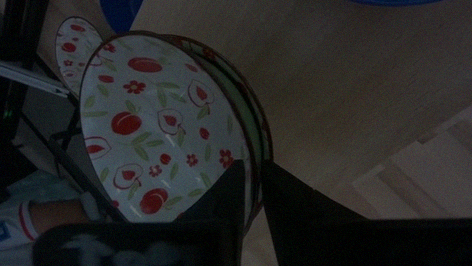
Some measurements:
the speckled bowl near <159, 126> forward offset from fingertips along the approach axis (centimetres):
5.3
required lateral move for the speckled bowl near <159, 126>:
left
